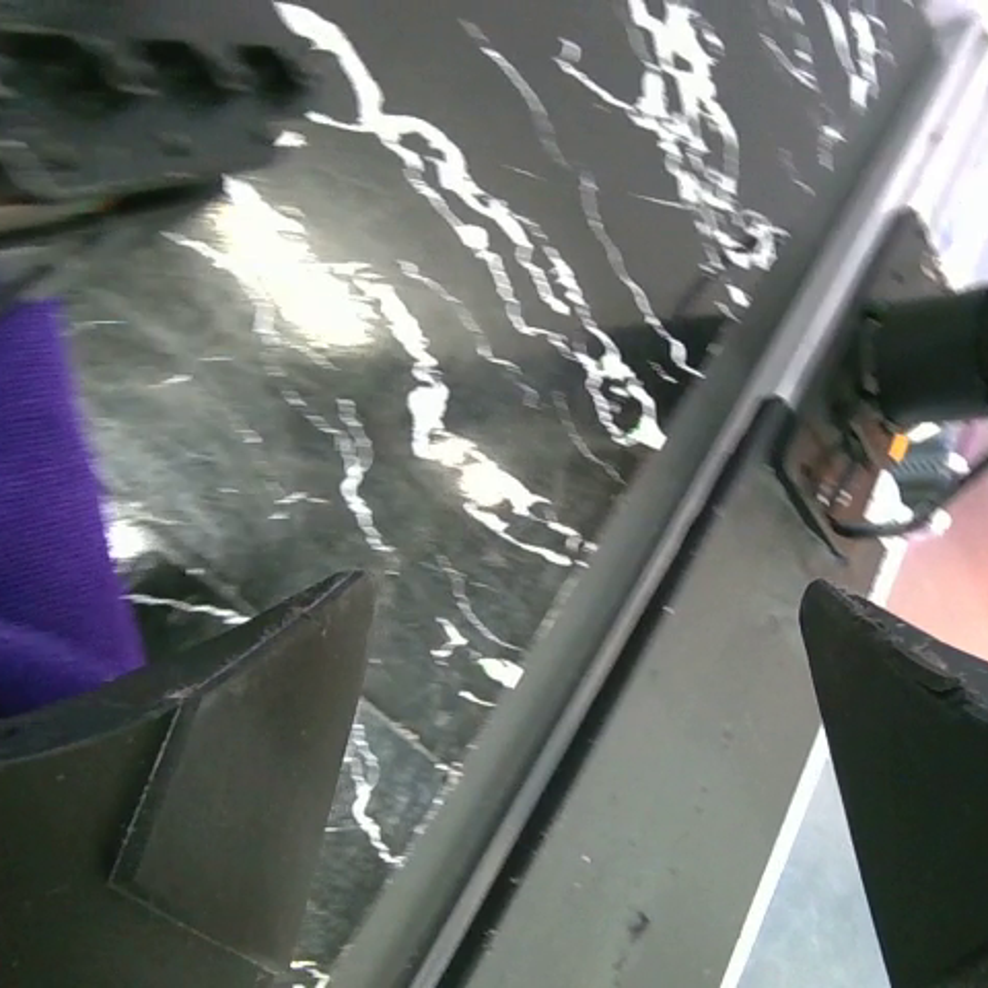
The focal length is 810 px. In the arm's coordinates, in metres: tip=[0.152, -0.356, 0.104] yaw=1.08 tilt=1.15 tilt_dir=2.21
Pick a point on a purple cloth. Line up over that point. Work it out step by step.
Purple cloth: pixel (33, 618)
Going straight down, the gripper lands at: (349, 595)
Error right in the image ~ -0.072 m
Error up in the image ~ -0.005 m
Image right, in the arm's axes = (cos(yaw), sin(yaw)) = (cos(1.08), sin(1.08)) = (0.471, 0.882)
Image up, in the arm's axes = (-sin(yaw), cos(yaw)) = (-0.882, 0.471)
Move = error right * image right + error up * image up = -0.072 * (0.471, 0.882) + (-0.005) * (-0.882, 0.471) = (-0.030, -0.066) m
New position = tip + move = (0.152, -0.356) + (-0.030, -0.066) = (0.122, -0.422) m
Length of the move = sqrt((-0.030)**2 + (-0.066)**2) = 0.072 m
Lined up to begin with (within 0.02 m)? 0.072 >= 0.02, so no
